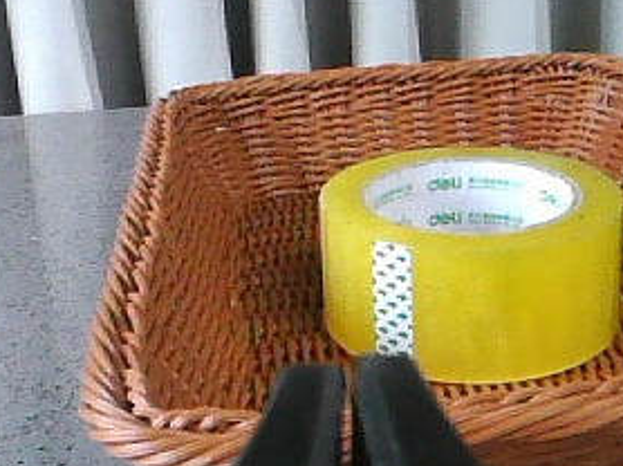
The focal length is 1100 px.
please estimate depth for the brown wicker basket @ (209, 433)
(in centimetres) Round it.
25 centimetres
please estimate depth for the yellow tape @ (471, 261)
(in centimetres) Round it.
35 centimetres
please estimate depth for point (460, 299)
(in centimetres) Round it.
35 centimetres
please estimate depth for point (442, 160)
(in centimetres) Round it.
43 centimetres
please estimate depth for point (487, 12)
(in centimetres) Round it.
75 centimetres
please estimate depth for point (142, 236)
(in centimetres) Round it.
37 centimetres
